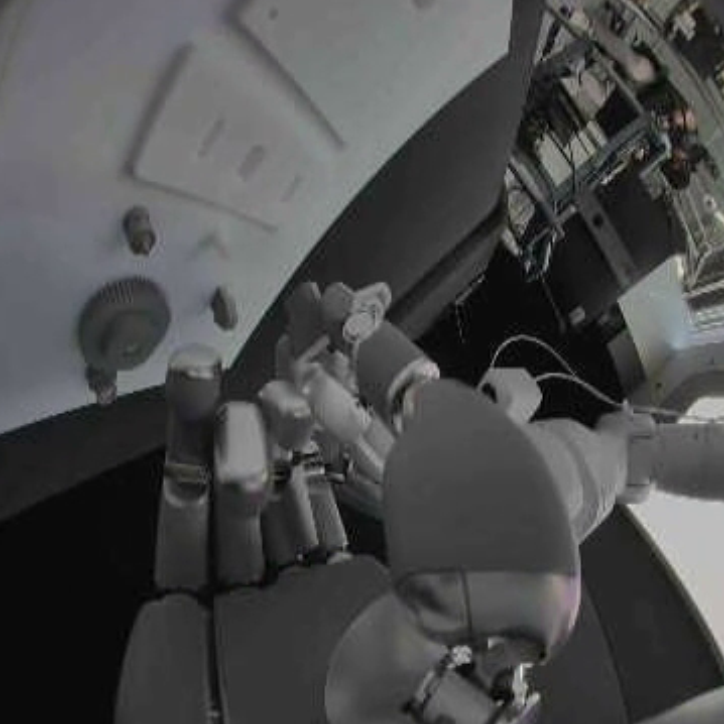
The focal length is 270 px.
Would you say point column 311, row 146 or the gear at column 124, row 319 is farther from the camera? Format: JSON
Answer: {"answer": "point column 311, row 146"}
Would you say point column 220, row 188 or point column 370, row 103 is farther from the camera? Format: JSON
Answer: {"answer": "point column 370, row 103"}
Would you say point column 430, row 190 or point column 228, row 220 is farther from the camera? Format: JSON
Answer: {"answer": "point column 430, row 190"}
need distance point column 228, row 220 to the gear at column 124, row 319
[inches] Format: JSON
Answer: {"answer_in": 3.1}
